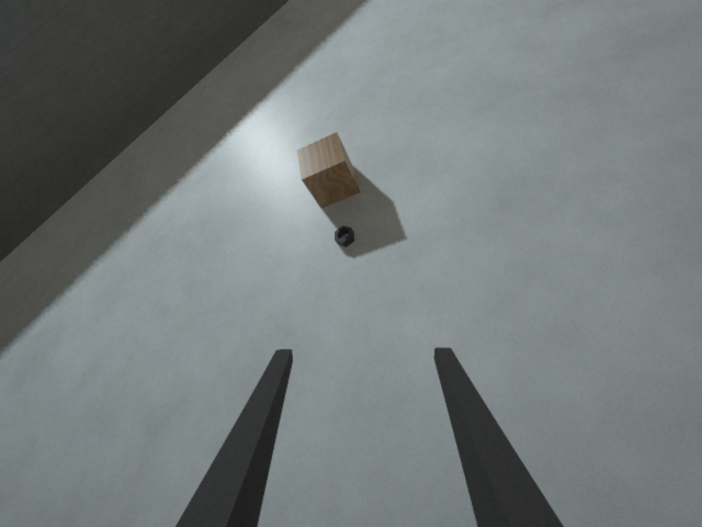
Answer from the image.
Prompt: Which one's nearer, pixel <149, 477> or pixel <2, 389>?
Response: pixel <149, 477>

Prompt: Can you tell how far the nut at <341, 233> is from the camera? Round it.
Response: 9 inches

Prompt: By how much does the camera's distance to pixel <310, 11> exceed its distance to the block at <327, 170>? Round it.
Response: 9 inches

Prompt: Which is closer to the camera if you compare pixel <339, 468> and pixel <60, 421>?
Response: pixel <339, 468>

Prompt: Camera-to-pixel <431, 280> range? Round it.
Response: 8 inches

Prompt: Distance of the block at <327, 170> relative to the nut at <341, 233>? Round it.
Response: 2 inches

